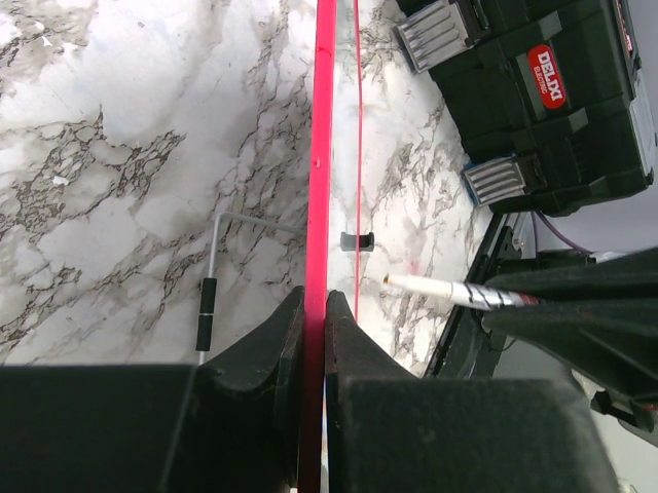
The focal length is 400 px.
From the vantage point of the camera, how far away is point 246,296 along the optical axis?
0.330 m

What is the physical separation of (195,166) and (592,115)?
46.8 cm

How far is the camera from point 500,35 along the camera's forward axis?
461 millimetres

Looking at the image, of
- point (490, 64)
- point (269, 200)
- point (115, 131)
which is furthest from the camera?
point (490, 64)

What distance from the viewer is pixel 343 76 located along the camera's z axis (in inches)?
17.03

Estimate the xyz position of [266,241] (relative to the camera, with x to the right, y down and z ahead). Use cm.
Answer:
(-5.6, -0.8, 34.7)

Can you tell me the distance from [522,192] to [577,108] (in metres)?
0.130

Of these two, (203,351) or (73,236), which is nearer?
(73,236)

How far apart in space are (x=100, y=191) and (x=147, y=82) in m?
0.088

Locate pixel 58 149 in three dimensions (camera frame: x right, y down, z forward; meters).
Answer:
(-0.169, -0.063, 0.245)

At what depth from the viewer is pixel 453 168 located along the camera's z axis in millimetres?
587

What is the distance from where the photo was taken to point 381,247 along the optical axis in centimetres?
45.6

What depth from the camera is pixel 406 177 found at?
0.501 metres

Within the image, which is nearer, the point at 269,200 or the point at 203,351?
the point at 203,351

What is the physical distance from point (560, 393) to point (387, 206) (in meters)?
0.438

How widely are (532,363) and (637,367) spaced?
586 millimetres

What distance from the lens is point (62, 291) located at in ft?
0.792

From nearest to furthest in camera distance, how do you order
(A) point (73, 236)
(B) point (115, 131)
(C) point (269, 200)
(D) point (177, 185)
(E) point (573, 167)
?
(A) point (73, 236) → (B) point (115, 131) → (D) point (177, 185) → (C) point (269, 200) → (E) point (573, 167)

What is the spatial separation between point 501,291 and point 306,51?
12.64 inches

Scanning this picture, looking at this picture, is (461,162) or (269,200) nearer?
(269,200)

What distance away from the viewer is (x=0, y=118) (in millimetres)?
227

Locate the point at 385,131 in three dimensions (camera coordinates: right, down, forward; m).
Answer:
(0.063, -0.142, 0.477)

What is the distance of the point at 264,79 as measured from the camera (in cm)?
35.9
